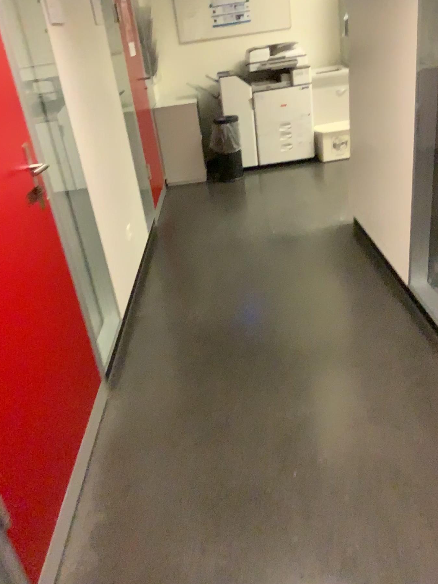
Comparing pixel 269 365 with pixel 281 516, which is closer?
pixel 281 516

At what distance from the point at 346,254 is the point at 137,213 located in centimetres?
147

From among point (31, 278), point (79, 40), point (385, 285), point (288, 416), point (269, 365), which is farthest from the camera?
point (385, 285)

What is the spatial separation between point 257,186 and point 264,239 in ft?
4.55

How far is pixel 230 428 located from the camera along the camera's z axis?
2018 mm

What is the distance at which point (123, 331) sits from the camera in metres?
2.69

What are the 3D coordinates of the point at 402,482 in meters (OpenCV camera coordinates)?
(0.60, 0.62, 1.69)

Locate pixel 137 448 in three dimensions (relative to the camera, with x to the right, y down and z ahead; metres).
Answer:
(-0.31, 0.60, 1.99)

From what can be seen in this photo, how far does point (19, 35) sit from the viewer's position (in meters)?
2.03

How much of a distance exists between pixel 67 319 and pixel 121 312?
2.52 feet

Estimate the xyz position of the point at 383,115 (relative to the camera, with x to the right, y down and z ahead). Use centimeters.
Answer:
(84, -91, 262)

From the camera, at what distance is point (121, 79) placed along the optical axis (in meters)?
3.81

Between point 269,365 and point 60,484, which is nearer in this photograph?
point 60,484

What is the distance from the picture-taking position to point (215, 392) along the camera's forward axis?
2233 millimetres

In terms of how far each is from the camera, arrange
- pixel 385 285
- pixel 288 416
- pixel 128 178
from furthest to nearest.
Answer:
pixel 128 178
pixel 385 285
pixel 288 416

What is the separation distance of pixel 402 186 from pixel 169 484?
5.44 ft

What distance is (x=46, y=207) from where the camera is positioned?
1861mm

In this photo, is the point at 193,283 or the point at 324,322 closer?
the point at 324,322

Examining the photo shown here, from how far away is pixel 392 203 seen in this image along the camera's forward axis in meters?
2.56

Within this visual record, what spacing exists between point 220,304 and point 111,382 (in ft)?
2.65

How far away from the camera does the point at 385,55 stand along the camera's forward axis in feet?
7.99

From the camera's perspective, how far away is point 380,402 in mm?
2049

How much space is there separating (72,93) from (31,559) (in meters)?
1.88
